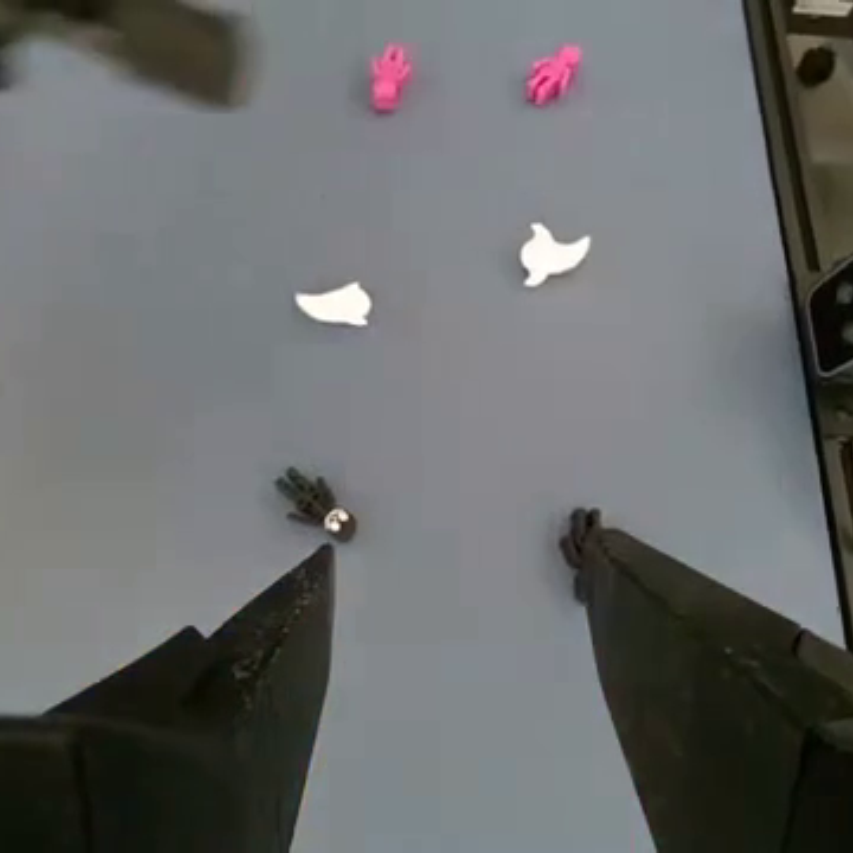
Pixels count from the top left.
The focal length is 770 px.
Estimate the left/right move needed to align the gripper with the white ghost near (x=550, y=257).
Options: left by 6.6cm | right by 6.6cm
right by 6.6cm

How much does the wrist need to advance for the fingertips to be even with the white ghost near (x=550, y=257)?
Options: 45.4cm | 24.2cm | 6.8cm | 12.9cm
24.2cm

